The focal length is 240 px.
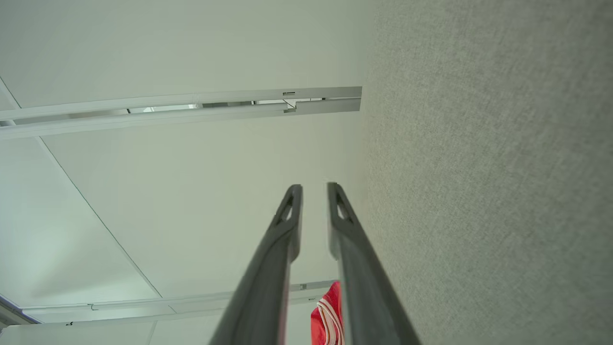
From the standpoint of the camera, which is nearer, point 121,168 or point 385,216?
point 385,216

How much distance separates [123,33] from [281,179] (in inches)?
23.49

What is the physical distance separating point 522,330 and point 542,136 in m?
0.11

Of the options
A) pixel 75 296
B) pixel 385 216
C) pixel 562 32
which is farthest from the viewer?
pixel 75 296

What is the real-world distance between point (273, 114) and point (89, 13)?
50.8cm

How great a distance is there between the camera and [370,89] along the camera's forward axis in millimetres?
346

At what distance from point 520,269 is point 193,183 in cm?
86.8

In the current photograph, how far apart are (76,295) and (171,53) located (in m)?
1.36

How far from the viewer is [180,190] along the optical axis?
840 millimetres

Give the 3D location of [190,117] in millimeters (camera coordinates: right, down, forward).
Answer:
(-341, -158, 696)

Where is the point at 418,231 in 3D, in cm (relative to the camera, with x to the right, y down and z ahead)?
(11.2, 6.0, 23.2)

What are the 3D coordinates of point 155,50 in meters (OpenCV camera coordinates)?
(-0.388, -0.311, 0.600)

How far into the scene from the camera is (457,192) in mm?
176

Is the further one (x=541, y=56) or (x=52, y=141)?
(x=52, y=141)

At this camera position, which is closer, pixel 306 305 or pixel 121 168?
pixel 121 168

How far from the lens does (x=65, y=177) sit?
2.507 feet

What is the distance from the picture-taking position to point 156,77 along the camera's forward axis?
63.6 cm

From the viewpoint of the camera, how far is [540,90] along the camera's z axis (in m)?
0.11

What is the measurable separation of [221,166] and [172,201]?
9.76 inches

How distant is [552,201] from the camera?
0.364 feet

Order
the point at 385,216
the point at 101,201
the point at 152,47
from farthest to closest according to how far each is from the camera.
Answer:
the point at 101,201, the point at 152,47, the point at 385,216

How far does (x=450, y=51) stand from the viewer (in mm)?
172

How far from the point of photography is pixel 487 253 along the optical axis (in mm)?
153
